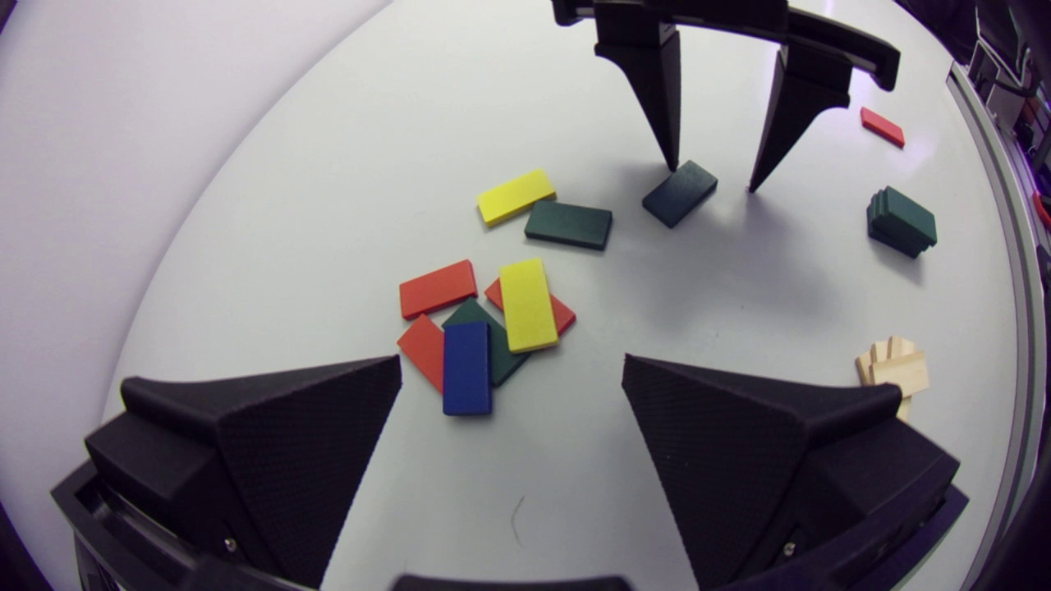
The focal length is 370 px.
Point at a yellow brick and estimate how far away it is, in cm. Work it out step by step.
Location: (512, 198)
Edge pixels: (481, 212), (549, 181)
Size in pixels = sqrt((549 - 481)**2 + (212 - 181)**2) = 75 px
Physical size ~ 4.2 cm
Depth = focal length * physical size / size in pixels = 370 * 4.2 / 75 = 20.7 cm
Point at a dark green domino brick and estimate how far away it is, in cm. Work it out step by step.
Location: (567, 224)
Edge pixels: (530, 217), (609, 231)
Size in pixels = sqrt((609 - 530)**2 + (231 - 217)**2) = 80 px
Physical size ~ 4.1 cm
Depth = focal length * physical size / size in pixels = 370 * 4.1 / 80 = 19.0 cm
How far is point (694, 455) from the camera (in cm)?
6.6
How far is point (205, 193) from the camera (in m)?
0.388
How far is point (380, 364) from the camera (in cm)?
9.8
